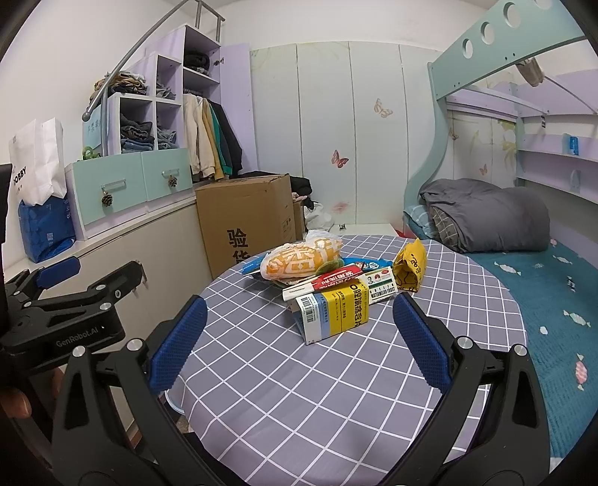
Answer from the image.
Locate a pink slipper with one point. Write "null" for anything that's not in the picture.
null
How far does point (232, 211) lie from the point of view of this shot? (Unit: cm)
The camera sees point (232, 211) at a depth of 109.0 centimetres.
